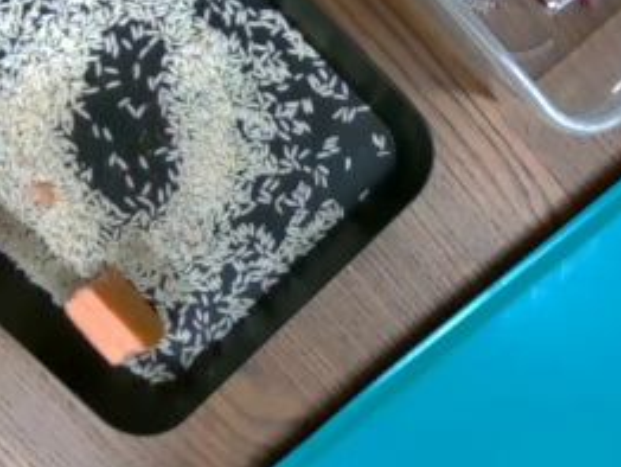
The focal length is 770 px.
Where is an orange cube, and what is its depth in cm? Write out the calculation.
Position in the image: (114, 318)
Opposite edges: (85, 284), (144, 352)
Size in pixels = √((144 − 85)² + (352 − 284)²) = 90 px
Real size ≈ 3.8 cm
Depth = focal length × real size / size in pixels = 770 × 3.8 / 90 = 32.5 cm
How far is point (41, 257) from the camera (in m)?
0.355
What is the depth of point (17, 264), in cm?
35.6
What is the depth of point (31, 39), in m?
0.339
